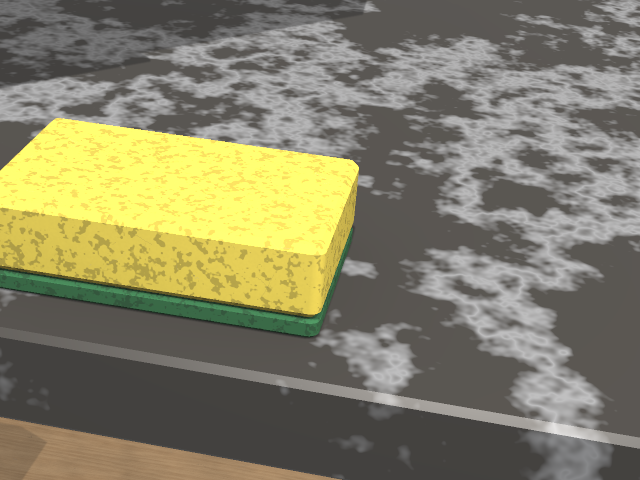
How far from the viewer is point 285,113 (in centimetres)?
51.0

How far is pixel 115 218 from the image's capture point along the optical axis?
352mm

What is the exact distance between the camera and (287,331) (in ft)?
1.168

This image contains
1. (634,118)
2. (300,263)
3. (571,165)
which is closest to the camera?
(300,263)

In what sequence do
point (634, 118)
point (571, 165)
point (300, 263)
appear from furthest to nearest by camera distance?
point (634, 118) → point (571, 165) → point (300, 263)

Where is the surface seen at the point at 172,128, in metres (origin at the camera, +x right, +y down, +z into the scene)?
(-0.056, -0.043, 0.487)

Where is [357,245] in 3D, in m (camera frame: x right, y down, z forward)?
(0.012, 0.002, 0.411)

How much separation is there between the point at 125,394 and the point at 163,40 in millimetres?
268

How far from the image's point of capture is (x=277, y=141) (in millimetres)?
484

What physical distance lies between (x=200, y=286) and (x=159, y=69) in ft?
0.694

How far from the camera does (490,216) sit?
439mm

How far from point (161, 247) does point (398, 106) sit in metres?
0.200

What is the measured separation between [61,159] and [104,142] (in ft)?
0.061

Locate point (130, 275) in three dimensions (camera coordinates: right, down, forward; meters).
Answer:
(-0.053, 0.010, 0.357)

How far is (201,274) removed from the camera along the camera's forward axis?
35.3 cm

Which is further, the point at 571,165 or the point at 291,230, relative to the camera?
the point at 571,165

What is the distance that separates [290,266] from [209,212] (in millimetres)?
30

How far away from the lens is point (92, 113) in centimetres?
49.4

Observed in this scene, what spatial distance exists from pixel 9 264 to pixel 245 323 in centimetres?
7.0

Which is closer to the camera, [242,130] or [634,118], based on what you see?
[242,130]

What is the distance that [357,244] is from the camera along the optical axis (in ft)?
1.350

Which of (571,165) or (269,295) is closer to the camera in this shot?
(269,295)

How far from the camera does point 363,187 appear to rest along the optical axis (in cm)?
45.2
